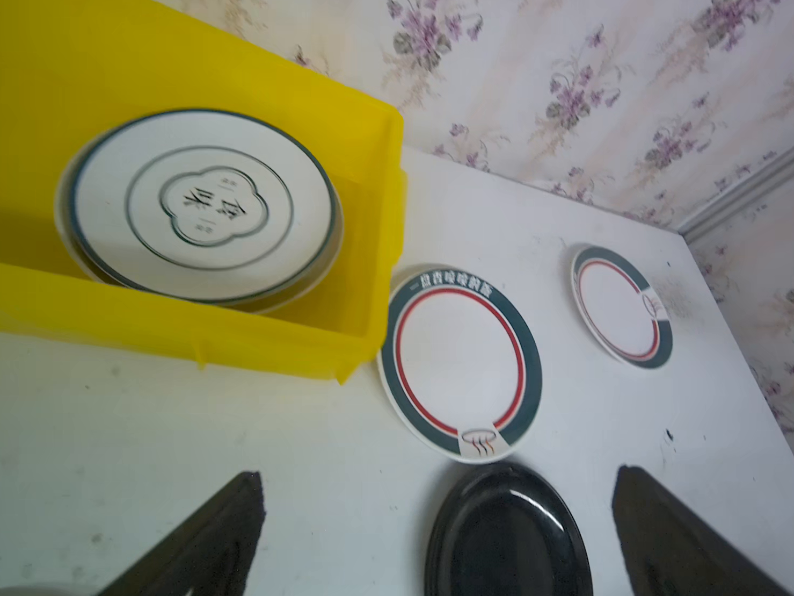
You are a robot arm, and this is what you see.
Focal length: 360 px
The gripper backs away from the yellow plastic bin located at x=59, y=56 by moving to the right.
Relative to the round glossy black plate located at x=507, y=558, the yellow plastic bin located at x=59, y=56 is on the left in the image.
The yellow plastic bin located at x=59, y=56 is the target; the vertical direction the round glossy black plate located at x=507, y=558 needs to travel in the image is up.
